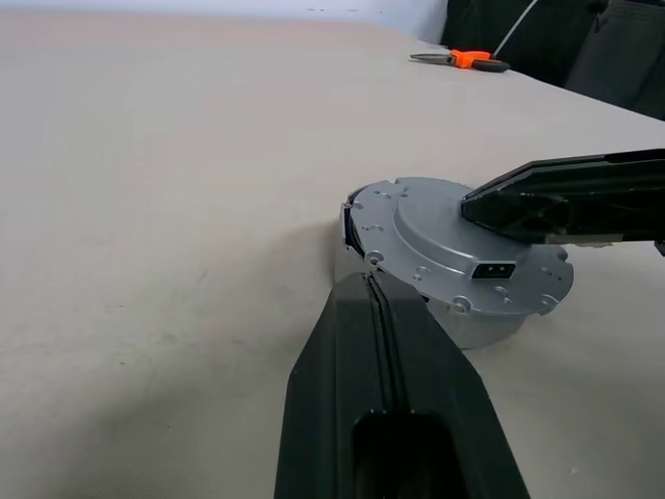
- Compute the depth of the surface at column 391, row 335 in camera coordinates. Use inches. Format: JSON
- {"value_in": 2.7}
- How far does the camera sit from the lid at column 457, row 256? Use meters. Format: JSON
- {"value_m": 0.147}
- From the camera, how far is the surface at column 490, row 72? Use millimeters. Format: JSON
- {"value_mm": 620}
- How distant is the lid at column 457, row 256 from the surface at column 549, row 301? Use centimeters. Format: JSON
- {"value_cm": 3.6}
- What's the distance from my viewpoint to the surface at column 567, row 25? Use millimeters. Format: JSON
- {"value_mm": 854}
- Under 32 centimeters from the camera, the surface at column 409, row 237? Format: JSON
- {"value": true}
